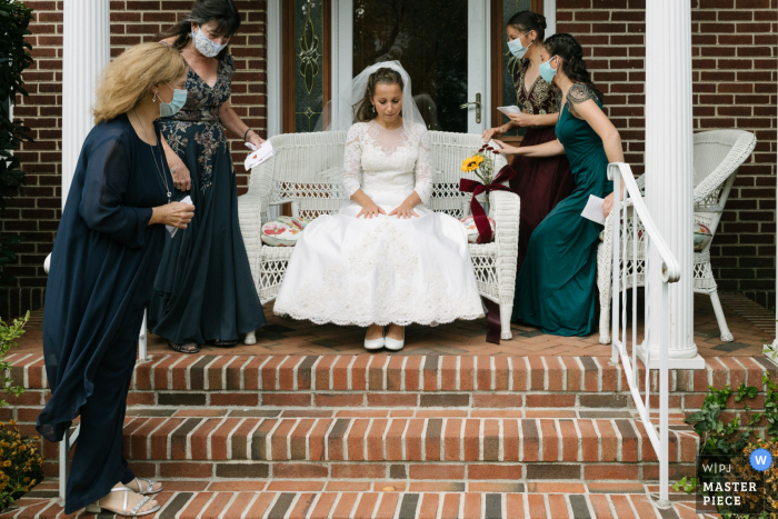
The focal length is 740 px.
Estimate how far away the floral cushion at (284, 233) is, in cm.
415.2
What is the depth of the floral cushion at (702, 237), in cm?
403.9
